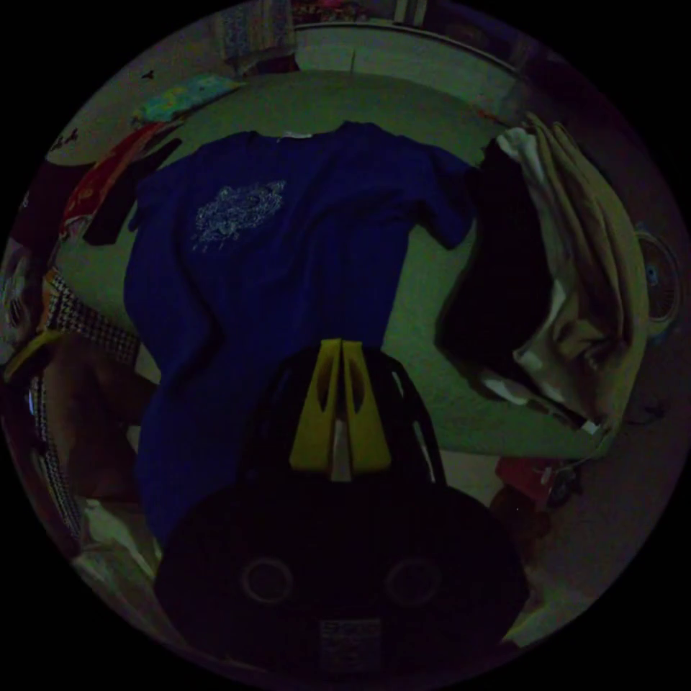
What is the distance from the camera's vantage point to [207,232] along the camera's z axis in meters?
0.20
